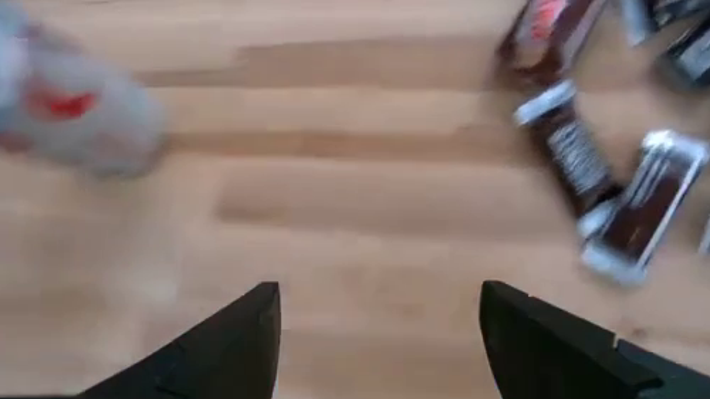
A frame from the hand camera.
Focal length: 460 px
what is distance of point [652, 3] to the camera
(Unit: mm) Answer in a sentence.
In camera coordinates, point [652, 3] has a depth of 251 millimeters.
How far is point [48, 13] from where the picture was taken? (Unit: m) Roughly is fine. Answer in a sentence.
In camera coordinates, point [48, 13] has a depth of 0.32 meters.
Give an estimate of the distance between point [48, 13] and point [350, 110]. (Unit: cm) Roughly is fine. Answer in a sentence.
The direct distance between point [48, 13] and point [350, 110] works out to 23 centimeters.
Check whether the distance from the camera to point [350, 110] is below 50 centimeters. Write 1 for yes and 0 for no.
1
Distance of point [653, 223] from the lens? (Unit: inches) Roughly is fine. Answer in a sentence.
In camera coordinates, point [653, 223] has a depth of 9 inches.
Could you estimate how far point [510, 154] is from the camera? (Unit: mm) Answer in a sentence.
The z-distance from the camera to point [510, 154] is 264 millimeters.
